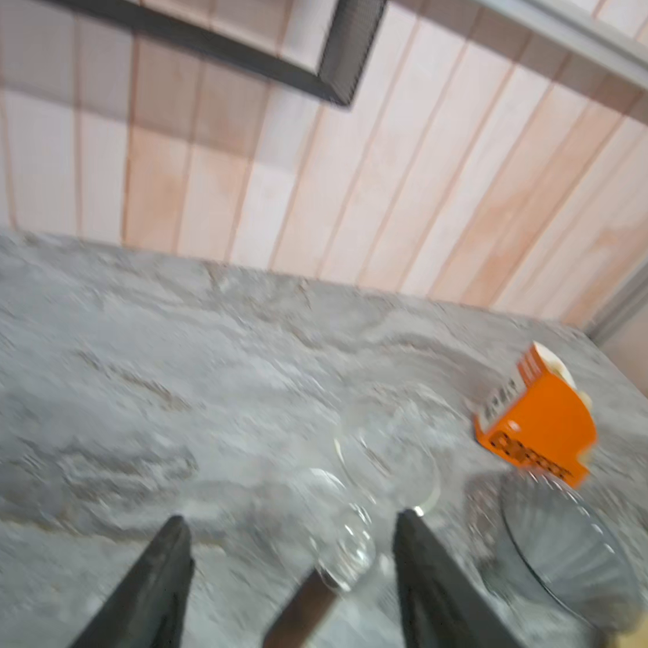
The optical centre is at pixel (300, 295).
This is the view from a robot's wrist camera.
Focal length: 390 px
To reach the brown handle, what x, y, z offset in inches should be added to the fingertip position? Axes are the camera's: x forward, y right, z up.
(4.8, 0.3, -4.2)

